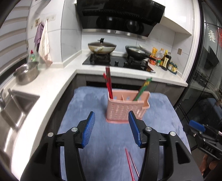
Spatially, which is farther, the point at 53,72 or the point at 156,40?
the point at 156,40

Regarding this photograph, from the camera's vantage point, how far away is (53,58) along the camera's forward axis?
0.604 m

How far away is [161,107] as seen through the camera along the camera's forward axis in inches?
19.48

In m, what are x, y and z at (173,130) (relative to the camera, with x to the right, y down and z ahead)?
(0.357, 0.227, 0.350)

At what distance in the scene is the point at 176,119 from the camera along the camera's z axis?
0.414m

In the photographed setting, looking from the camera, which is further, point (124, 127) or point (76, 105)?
point (76, 105)

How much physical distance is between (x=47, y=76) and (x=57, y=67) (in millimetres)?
159

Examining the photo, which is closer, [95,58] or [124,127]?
[124,127]

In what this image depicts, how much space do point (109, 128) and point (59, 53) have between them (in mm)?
690

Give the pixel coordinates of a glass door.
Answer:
[205, 83]

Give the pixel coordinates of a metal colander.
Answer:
(26, 72)

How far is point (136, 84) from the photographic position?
788 millimetres

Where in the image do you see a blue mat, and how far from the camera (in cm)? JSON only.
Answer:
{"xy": [90, 100], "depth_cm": 48.1}

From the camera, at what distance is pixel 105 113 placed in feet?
1.377

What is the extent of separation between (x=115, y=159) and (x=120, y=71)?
0.642 m

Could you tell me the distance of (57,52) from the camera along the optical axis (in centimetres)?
57.4

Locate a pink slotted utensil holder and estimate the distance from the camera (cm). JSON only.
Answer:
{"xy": [124, 110], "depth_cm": 33.2}

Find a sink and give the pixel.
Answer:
(16, 106)

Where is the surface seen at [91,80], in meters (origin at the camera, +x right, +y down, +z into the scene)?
(-0.177, -0.087, 0.758)

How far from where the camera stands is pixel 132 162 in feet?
0.767

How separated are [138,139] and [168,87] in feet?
3.241

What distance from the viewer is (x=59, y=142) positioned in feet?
0.198
